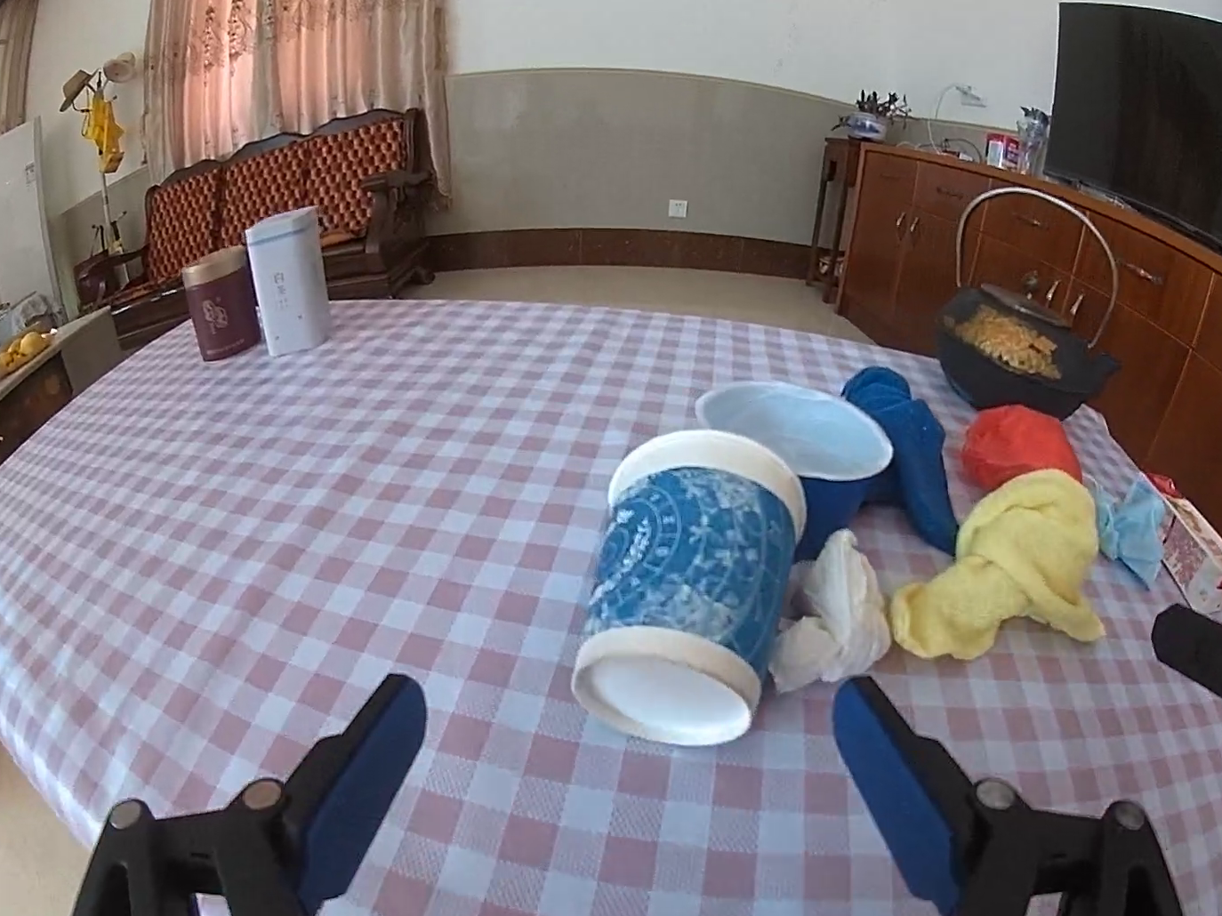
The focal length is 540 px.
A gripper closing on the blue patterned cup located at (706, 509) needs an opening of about 5.5 centimetres.
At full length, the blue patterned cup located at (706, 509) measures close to 10.1 centimetres.
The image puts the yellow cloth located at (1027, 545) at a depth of 18.5 centimetres.
